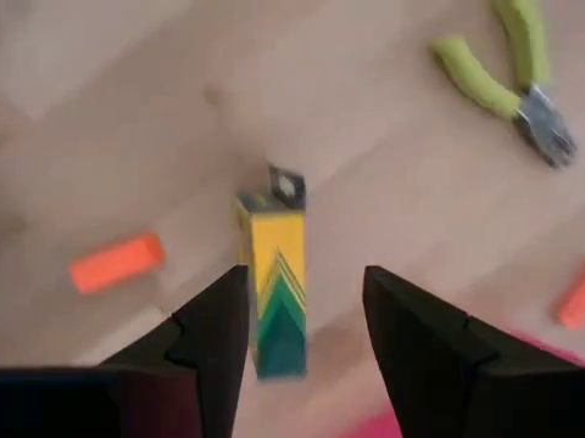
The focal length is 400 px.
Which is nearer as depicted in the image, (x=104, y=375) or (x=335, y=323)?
(x=104, y=375)

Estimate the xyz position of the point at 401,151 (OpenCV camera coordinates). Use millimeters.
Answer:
(76, -48, 282)

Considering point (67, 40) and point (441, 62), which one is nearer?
point (67, 40)

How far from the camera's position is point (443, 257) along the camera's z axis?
0.306 meters

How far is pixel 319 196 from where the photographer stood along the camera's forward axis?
279mm

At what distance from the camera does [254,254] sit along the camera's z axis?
0.674 feet

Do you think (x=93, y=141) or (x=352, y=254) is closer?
(x=93, y=141)

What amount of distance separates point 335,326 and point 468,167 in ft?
0.503

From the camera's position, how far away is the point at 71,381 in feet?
0.110

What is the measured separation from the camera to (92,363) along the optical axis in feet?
0.916

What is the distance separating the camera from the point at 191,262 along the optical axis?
0.275 metres

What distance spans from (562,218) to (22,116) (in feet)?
1.280

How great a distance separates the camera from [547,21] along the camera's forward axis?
0.278 meters

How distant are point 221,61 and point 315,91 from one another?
0.063 meters

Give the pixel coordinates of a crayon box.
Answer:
[277, 282]

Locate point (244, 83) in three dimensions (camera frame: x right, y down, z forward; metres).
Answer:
(-0.031, -0.088, 0.254)

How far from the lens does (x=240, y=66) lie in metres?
0.251

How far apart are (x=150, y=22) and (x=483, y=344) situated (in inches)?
9.86
